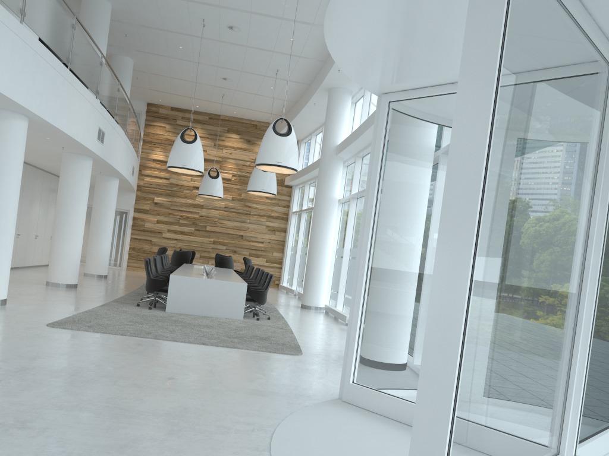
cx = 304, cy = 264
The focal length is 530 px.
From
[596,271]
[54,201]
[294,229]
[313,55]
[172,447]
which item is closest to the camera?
[596,271]

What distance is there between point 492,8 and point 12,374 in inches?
188

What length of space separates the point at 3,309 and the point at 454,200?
26.2 feet

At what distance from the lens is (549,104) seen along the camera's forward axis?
6.95ft

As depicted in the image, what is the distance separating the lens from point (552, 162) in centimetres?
210

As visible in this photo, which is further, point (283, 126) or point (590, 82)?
point (283, 126)

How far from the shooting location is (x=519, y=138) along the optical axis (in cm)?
218

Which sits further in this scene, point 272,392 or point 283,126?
point 283,126

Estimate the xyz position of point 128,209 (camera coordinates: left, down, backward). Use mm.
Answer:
(6986, -2190, -20895)

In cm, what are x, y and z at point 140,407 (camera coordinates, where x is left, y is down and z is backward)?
(135, 118, -432)

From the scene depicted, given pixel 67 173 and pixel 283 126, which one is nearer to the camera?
pixel 67 173

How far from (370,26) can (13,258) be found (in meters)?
14.4

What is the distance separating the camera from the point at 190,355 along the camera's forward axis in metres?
6.56

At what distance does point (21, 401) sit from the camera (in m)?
4.11

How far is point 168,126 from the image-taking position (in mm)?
20999

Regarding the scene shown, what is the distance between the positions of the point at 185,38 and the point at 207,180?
528cm

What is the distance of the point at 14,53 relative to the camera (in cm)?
741

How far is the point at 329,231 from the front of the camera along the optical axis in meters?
14.5

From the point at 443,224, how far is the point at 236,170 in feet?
64.7

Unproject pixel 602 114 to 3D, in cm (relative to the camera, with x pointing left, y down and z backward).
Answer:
(-114, -58, -202)

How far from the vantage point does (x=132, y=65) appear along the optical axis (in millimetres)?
16007

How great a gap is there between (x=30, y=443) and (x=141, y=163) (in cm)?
1888

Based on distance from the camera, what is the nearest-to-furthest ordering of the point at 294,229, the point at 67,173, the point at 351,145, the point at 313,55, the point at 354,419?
the point at 354,419
the point at 67,173
the point at 351,145
the point at 313,55
the point at 294,229
